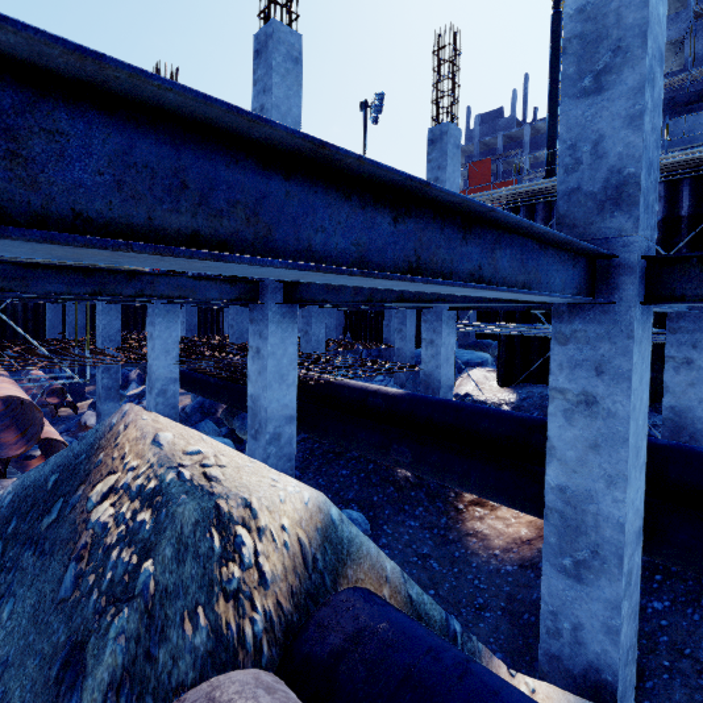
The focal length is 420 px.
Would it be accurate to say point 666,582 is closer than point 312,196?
No

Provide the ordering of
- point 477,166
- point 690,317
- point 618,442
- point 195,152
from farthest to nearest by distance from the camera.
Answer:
point 477,166
point 690,317
point 618,442
point 195,152

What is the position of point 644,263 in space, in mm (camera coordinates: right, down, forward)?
(2332, -710, 3362)

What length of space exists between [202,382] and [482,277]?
12.4 metres

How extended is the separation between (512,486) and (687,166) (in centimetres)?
930

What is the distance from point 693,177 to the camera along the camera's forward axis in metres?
10.2

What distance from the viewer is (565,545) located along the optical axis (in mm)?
3731

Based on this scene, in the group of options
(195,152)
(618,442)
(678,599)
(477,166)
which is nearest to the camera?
(195,152)

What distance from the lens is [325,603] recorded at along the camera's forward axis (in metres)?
2.54

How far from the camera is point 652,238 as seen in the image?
350cm

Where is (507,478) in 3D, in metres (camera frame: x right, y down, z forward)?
(2.25, 1.81, 6.25)

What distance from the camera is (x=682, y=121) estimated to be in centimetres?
1277

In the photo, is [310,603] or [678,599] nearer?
[310,603]

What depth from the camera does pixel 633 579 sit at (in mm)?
3714

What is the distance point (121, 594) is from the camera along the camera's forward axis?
2353 millimetres

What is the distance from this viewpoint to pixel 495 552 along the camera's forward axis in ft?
24.3

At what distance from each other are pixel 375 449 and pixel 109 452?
5.60 m

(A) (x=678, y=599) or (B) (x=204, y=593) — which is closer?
(B) (x=204, y=593)

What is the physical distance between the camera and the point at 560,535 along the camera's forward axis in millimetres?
3757

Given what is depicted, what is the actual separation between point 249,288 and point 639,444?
18.0 ft

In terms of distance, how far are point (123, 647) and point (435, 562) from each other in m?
6.22

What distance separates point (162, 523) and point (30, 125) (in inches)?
86.4

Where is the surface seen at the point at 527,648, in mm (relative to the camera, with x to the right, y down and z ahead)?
(2331, 3915, 5901)
